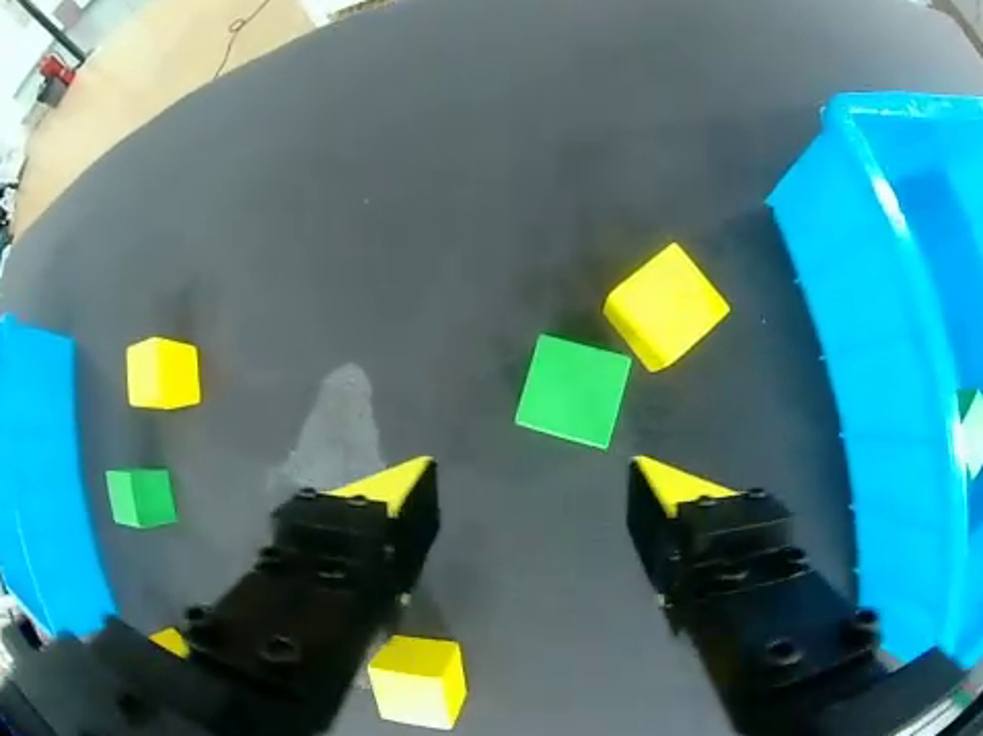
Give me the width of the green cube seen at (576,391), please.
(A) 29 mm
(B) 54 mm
A

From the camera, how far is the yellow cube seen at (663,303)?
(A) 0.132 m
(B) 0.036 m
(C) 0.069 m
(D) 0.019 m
A

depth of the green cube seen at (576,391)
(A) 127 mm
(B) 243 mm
A

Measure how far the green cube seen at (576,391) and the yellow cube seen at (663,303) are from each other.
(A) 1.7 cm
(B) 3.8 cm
B

